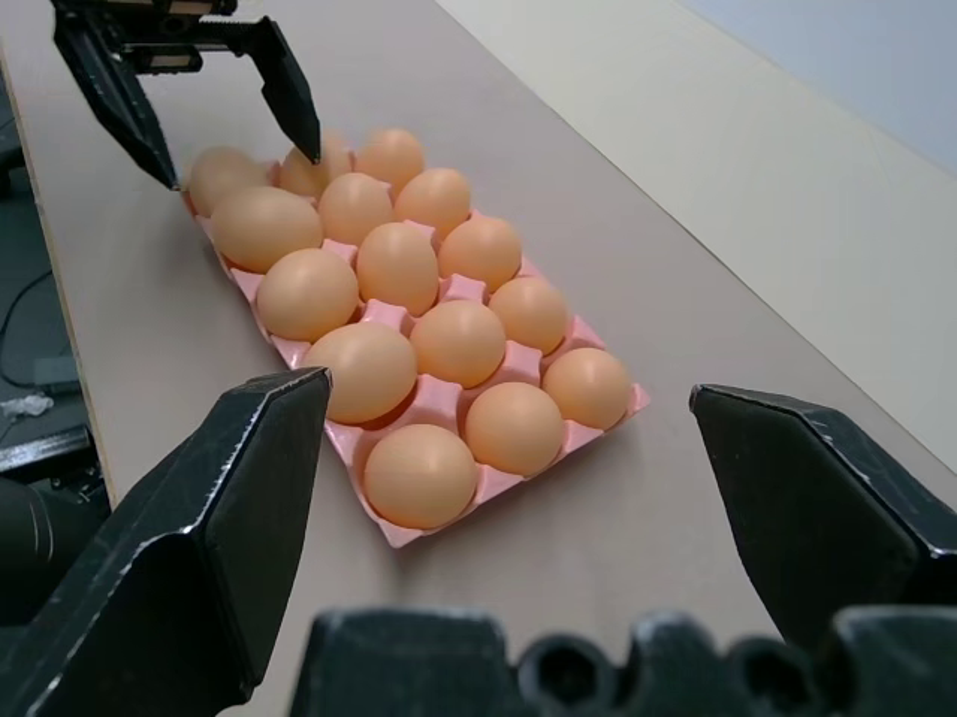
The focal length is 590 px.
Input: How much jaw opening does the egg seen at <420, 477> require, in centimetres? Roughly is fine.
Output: Approximately 4 centimetres.
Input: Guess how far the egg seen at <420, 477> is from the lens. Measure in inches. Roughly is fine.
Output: Approximately 8 inches.
